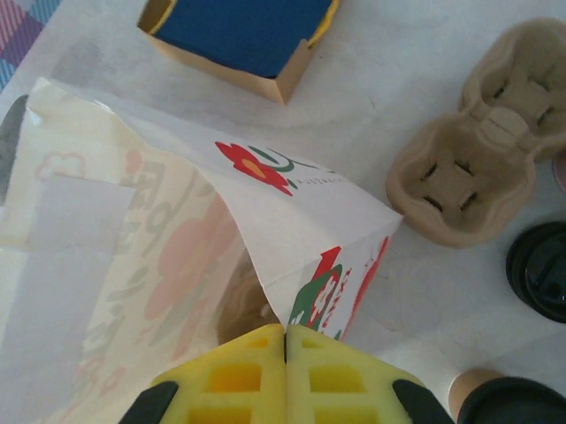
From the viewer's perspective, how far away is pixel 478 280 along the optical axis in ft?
1.170

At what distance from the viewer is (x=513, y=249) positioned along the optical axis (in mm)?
331

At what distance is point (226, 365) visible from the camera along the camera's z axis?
0.230ft

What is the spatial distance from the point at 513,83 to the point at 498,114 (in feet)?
0.210

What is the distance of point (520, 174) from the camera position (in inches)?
11.51

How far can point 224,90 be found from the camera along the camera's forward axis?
0.458 metres

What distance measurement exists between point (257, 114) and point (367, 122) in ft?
0.447

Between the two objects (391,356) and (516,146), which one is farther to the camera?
(391,356)

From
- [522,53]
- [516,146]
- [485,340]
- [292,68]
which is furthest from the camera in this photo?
[292,68]

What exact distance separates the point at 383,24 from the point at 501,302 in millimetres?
348

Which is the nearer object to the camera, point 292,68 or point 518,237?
point 518,237

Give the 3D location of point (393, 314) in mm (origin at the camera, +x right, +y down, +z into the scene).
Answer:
(122, 107, 368)

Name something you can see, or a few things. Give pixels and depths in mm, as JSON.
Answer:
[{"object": "empty cardboard carrier", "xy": [478, 168], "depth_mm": 327}]

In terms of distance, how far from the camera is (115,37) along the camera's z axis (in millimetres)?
512

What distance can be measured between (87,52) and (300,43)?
1.130ft

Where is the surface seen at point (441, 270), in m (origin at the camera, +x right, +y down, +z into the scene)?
(0.172, 0.061, 0.366)

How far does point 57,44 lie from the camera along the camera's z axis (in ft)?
1.745

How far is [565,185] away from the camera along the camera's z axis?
0.340m
